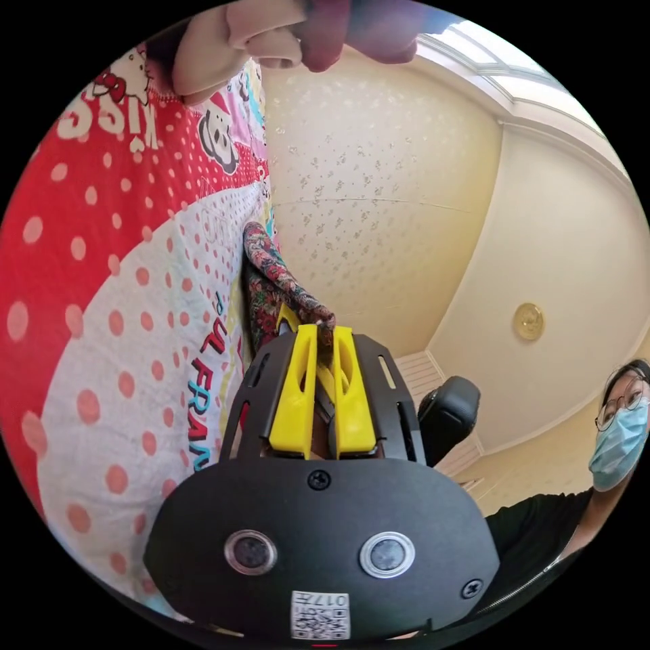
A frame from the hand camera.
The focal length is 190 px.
| the spot at <354, 189> range from camera (cm) | 117 |
| further back: the spot at <372, 290> or the spot at <309, 188> | spot at <372, 290> |
| the spot at <279, 205> camera depth (cm) | 115 |
| nearer the camera, the spot at <170, 320> or the spot at <463, 259> | spot at <170, 320> |
